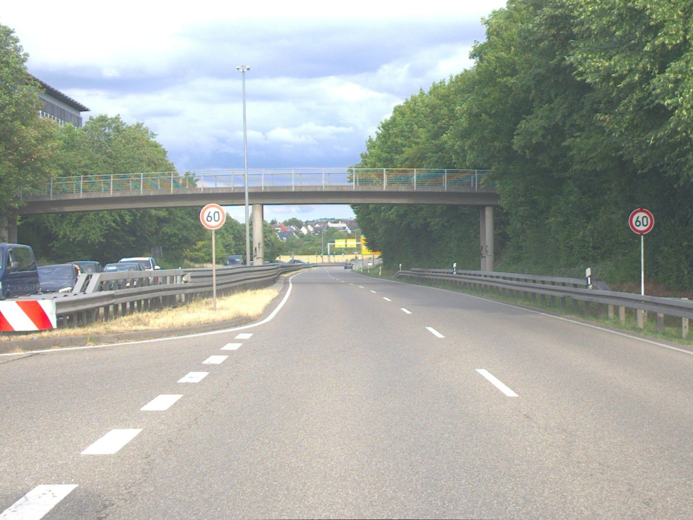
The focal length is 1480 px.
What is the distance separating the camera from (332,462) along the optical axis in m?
10.7

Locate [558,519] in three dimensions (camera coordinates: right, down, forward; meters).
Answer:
(1.21, 1.47, 8.47)

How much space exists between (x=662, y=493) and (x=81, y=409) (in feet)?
21.7

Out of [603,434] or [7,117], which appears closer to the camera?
[603,434]

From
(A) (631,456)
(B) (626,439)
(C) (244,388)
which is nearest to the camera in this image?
(A) (631,456)

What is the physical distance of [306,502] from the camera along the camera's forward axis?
8.95 m

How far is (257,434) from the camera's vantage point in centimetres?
1237

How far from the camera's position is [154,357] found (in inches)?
826

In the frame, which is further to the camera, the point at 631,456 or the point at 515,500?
the point at 631,456

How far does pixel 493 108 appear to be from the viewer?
216 ft

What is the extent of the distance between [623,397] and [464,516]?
7.54 metres

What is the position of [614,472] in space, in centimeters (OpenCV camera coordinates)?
(189, 149, 1045)

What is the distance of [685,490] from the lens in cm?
954

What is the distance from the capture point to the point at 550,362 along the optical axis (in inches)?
828

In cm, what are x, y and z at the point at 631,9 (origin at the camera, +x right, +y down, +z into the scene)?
(525, -458, 2725)

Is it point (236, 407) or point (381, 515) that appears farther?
point (236, 407)

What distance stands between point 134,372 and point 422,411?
538 centimetres

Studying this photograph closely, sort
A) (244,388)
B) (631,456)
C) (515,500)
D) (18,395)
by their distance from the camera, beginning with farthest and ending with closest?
(244,388) > (18,395) > (631,456) > (515,500)

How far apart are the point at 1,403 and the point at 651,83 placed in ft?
55.9

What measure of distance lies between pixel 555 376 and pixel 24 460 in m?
9.15

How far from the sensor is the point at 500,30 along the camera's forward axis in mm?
73131

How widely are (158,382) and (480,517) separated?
9.21 meters

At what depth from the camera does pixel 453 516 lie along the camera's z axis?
8.55 metres
